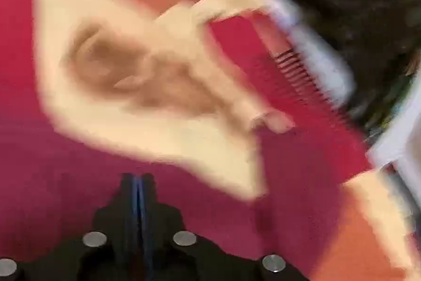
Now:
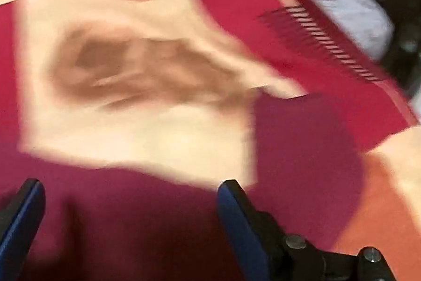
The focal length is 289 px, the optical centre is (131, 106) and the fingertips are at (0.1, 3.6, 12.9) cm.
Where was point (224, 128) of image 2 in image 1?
[234, 145]
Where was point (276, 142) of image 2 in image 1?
[277, 163]
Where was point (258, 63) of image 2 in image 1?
[256, 95]
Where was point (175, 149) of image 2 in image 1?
[199, 155]
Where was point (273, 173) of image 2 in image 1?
[276, 187]
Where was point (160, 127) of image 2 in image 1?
[181, 135]
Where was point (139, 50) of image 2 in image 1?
[146, 62]
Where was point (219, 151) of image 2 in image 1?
[233, 164]
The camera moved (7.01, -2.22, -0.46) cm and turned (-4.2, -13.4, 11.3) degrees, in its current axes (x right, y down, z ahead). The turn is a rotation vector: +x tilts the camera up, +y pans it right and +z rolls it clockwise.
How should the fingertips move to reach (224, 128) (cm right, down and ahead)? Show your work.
In image 1: (234, 145)
Lens distortion: small
With the camera's turn undone = (234, 145) rotated by (4.2, 13.4, -11.3) degrees = (322, 97)
Shift in x = 322 - 224 = 98 px
Pixels from centre = 322 - 131 = 191 px
Depth = (focal length · move right - pixels from centre · move ahead) / shift = (289 · 7.01 - 191 · (-0.46)) / 98 = (2025.89 - (-87.86)) / 98 = 2113.75 / 98 = 21.6 cm
Right of the camera ≈ 7.3 cm
Down from the camera ≈ 1.7 cm
Offset = (right, down, depth) - fingertips = (7.3, 1.7, 21.6) - (0.1, 3.6, 12.9) = (7.2, -1.9, 8.7) cm
Would closing now pinch that exact spot? no
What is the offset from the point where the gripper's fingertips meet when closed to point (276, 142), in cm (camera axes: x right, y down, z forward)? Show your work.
In image 1: (277, 163)
Lens distortion: noticeable, but triangulation still works here
With the camera's turn undone = (277, 163) rotated by (4.2, 13.4, -11.3) degrees = (381, 107)
Shift in x = 381 - 276 = 105 px
Pixels from centre = 381 - 131 = 250 px
Depth = (focal length · move right - pixels from centre · move ahead) / shift = (289 · 7.01 - 250 · (-0.46)) / 105 = (2025.89 - (-115)) / 105 = 2140.89 / 105 = 20.4 cm
Right of the camera ≈ 11.4 cm
Down from the camera ≈ 2.9 cm
Offset = (right, down, depth) - fingertips = (11.4, 2.9, 20.4) - (0.1, 3.6, 12.9) = (11.3, -0.7, 7.5) cm
Would closing now pinch that exact spot? no
